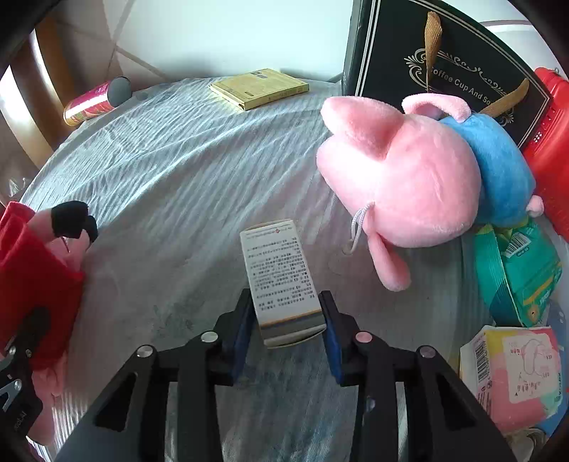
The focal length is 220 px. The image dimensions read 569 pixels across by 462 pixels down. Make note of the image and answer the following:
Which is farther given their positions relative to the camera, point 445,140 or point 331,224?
point 331,224

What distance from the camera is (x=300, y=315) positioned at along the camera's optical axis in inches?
3.75

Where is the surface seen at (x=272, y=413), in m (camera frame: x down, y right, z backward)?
(0.098, -0.007, -0.096)

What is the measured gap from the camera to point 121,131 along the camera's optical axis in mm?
223

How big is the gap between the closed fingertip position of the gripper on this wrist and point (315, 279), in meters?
0.022

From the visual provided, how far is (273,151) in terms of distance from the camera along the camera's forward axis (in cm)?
18.4

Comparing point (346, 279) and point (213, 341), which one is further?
point (346, 279)

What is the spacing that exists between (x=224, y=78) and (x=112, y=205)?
0.877 ft

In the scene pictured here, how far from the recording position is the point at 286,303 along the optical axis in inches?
3.84

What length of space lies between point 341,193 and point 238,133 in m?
0.134

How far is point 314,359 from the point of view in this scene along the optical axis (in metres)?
0.111

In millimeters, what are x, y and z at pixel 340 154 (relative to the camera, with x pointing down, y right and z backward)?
(-48, 32, -115)

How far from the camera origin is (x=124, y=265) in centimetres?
13.5

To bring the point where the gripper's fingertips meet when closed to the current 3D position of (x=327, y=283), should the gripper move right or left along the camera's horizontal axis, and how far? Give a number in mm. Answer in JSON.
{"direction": "right", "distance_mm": 25}

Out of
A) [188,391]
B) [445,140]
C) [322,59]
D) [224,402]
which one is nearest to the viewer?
[188,391]

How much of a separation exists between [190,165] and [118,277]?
0.375ft

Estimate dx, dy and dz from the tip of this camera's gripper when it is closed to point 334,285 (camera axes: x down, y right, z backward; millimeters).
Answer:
(-9, 30, -1)

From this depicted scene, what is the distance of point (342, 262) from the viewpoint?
137 millimetres

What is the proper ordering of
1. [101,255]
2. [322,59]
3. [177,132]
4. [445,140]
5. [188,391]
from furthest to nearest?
[322,59] → [177,132] → [101,255] → [445,140] → [188,391]

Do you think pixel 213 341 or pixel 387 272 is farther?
pixel 387 272

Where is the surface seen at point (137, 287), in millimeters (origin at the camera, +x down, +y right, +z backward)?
(34, -104, -128)

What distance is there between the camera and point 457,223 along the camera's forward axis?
7.7cm

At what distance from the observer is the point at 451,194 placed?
7.6 cm

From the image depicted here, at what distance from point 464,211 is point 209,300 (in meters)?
0.149

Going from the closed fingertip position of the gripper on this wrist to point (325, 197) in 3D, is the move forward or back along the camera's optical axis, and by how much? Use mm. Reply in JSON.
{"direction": "forward", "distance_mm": 31}

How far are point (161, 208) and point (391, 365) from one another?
18.1cm

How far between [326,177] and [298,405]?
145 mm
